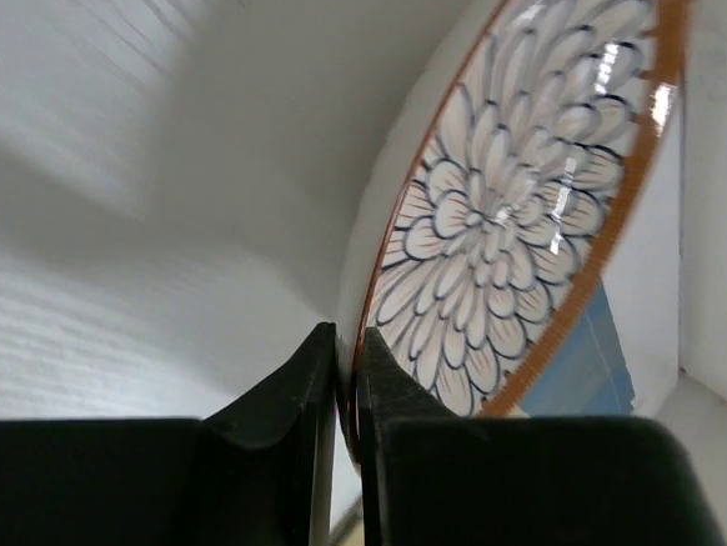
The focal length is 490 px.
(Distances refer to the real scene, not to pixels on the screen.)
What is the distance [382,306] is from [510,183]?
6.9cm

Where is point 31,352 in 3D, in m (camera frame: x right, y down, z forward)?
(-0.081, 0.020, 0.119)

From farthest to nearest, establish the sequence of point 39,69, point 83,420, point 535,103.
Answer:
point 535,103
point 39,69
point 83,420

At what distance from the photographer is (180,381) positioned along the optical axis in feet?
0.495

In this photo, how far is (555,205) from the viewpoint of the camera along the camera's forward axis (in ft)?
0.670

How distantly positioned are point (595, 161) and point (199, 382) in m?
0.175

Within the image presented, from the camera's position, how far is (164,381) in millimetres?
147

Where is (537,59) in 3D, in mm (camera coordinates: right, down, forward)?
(57, -70, 160)

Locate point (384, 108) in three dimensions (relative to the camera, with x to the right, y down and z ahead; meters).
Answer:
(0.006, -0.050, 0.149)

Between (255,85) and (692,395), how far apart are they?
3.531ft

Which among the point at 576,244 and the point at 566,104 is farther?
the point at 576,244

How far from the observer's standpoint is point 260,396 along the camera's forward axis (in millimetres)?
89

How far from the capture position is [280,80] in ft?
0.405

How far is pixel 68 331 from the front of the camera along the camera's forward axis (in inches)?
4.78

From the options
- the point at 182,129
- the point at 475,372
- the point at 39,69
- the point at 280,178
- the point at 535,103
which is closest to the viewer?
the point at 39,69

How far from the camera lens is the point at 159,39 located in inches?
4.09

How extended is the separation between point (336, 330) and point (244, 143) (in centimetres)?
5.4

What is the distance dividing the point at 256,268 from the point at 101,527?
0.120 m

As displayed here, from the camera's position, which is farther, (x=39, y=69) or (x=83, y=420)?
(x=39, y=69)

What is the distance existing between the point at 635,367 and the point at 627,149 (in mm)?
423

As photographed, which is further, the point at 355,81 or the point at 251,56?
the point at 355,81

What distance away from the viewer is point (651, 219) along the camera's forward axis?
1.163 feet

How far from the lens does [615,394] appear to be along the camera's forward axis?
53.6cm
